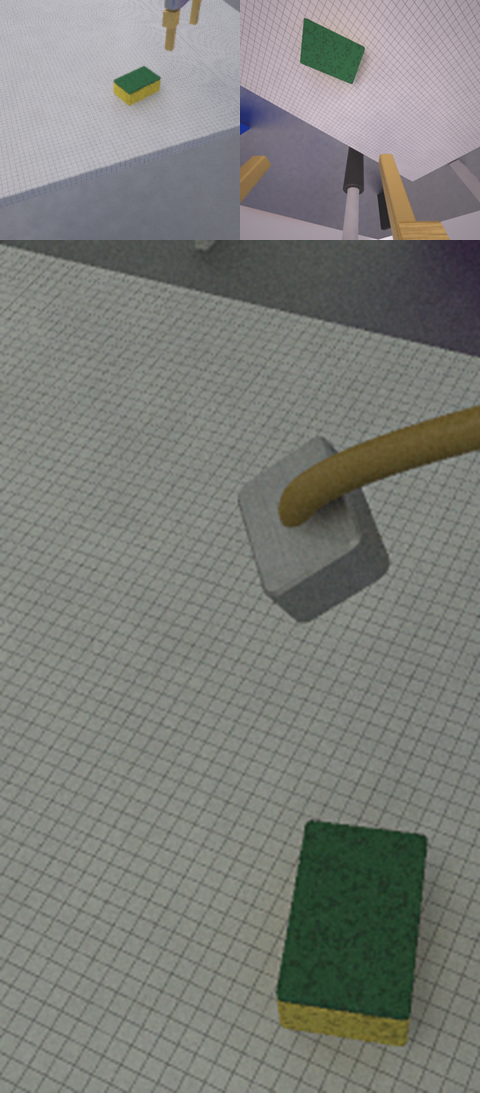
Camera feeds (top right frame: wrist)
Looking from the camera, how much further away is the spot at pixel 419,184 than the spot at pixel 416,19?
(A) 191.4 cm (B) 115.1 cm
(A) 191.4 cm
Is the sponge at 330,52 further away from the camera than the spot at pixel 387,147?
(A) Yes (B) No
(B) No
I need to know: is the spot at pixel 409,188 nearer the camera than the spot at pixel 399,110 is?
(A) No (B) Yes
(A) No
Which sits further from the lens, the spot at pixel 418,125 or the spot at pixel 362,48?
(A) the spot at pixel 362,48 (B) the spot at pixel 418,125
(B) the spot at pixel 418,125
